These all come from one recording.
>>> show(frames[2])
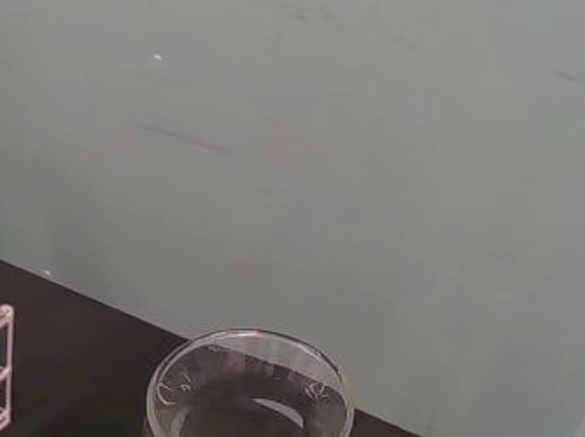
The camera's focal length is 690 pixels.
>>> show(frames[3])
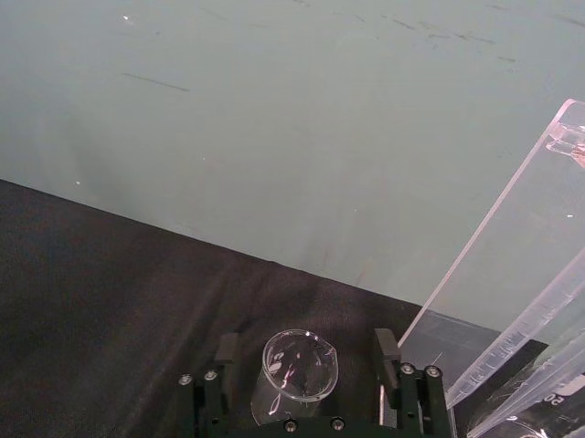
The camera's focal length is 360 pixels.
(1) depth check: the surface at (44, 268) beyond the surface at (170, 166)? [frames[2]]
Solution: yes
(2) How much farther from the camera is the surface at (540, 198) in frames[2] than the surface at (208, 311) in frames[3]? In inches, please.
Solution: 18.2 inches
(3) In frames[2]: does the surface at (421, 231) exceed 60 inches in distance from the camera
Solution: no
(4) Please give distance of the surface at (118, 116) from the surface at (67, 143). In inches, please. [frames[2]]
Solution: 3.7 inches
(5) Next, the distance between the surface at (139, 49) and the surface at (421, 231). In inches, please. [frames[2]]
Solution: 15.0 inches
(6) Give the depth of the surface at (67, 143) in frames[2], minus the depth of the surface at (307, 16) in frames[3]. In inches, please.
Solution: 14.2 inches
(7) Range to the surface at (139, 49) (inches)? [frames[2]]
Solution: 30.8 inches
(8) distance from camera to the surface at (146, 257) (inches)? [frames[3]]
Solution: 10.7 inches
